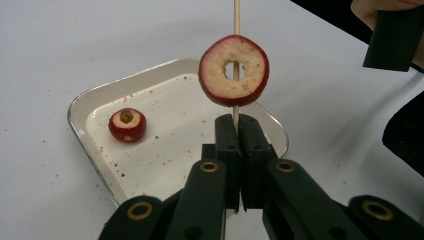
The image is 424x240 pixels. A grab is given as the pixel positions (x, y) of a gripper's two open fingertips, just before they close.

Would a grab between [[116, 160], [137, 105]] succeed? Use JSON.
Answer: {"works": true}

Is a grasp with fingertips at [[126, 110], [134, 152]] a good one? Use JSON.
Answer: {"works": true}

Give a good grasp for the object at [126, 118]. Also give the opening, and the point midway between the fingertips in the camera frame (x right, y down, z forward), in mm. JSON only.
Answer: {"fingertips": [[95, 137], [159, 124]], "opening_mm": 52, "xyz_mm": [-71, 9, 185]}

